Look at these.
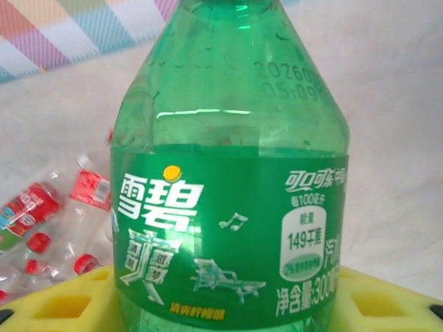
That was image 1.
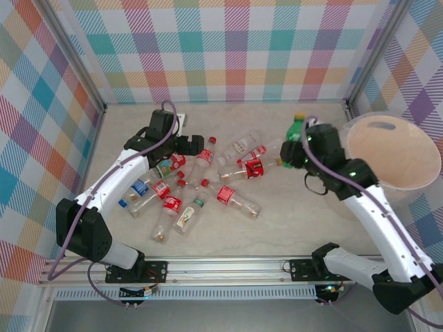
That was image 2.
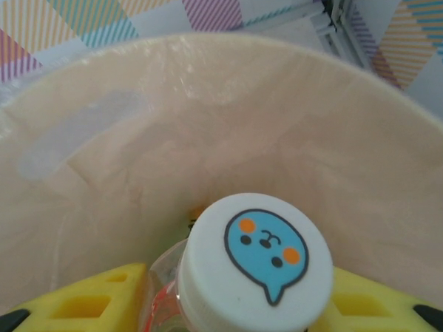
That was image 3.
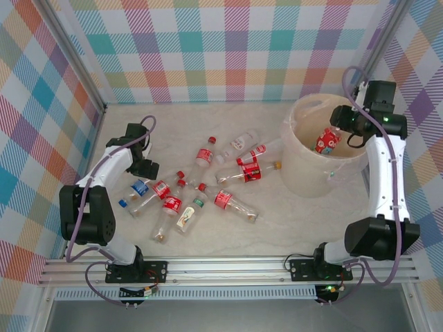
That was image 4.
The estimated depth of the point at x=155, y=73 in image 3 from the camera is 15.5 centimetres.
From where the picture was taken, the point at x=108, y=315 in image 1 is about 6.5 centimetres away.
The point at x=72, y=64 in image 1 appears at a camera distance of 64.3 centimetres.
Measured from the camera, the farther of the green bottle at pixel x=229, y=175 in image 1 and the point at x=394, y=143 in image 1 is the point at x=394, y=143 in image 1.
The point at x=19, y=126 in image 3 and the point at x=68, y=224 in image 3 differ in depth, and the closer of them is the point at x=19, y=126 in image 3.
